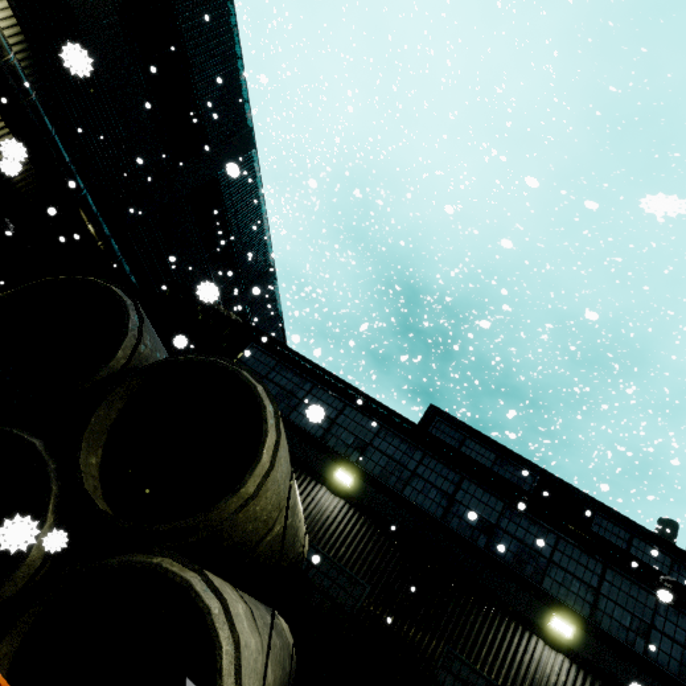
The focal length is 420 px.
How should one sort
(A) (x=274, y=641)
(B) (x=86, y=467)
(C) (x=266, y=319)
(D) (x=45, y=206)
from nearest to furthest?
(B) (x=86, y=467)
(A) (x=274, y=641)
(D) (x=45, y=206)
(C) (x=266, y=319)

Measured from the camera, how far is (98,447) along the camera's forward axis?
443 centimetres

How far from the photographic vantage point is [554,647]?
902 centimetres

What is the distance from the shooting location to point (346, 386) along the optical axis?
12727 mm

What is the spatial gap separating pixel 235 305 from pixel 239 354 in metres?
10.6

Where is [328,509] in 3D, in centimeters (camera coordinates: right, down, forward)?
(-38, 429, 1071)

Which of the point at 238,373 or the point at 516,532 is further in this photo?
the point at 516,532

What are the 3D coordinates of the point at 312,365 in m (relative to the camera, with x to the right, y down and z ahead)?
(-0.95, 0.72, 13.16)

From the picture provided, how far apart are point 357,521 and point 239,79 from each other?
16762 millimetres

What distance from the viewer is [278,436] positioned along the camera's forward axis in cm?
432

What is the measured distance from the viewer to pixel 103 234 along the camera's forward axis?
1363cm

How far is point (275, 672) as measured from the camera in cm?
487

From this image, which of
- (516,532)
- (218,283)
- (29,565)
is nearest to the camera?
(29,565)

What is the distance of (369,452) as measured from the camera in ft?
38.7

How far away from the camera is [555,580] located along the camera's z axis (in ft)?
32.6

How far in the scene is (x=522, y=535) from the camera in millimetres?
10523

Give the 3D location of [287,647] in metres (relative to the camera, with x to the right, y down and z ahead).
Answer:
(-0.88, 4.80, 6.48)

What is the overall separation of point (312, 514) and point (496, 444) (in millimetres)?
7719

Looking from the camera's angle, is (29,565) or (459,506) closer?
(29,565)

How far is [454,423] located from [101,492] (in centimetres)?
1313

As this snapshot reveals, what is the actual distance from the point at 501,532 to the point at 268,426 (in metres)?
8.89

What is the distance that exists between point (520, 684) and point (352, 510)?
5030 mm

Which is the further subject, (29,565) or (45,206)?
(45,206)
